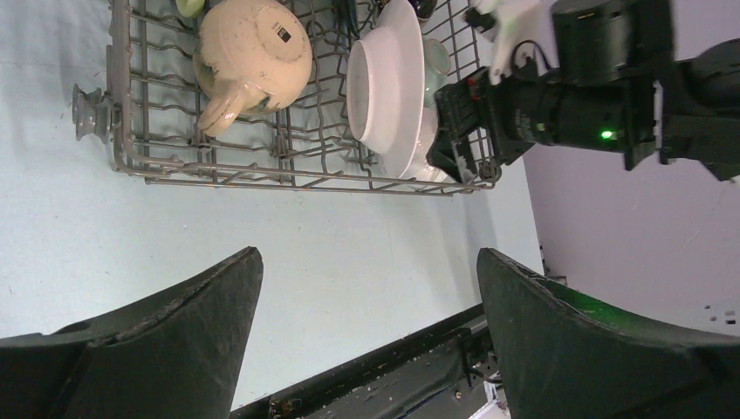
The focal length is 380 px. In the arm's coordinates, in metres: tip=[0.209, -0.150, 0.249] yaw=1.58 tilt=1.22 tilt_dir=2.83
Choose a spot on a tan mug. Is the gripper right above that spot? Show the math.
Tan mug: at (253, 52)
Spot straight below the gripper: (190, 275)
Gap right in the picture ≈ 0.006 m
Gap up in the picture ≈ 0.175 m
Picture right, in the arm's axes = (cos(yaw), sin(yaw)) = (cos(1.58), sin(1.58)) = (-0.009, 1.000)
Picture up, in the arm's axes = (-sin(yaw), cos(yaw)) = (-1.000, -0.009)
Move = gap right × picture right + gap up × picture up = 0.006 × (-0.009, 1.000) + 0.175 × (-1.000, -0.009) = (-0.175, 0.004) m
New position = tip + move = (0.209, -0.150) + (-0.175, 0.004) = (0.034, -0.146) m
Distance to move = √((-0.175)² + 0.004²) = 0.175 m
Lined up (within 0.02 m)? 0.175 ≥ 0.02, so no
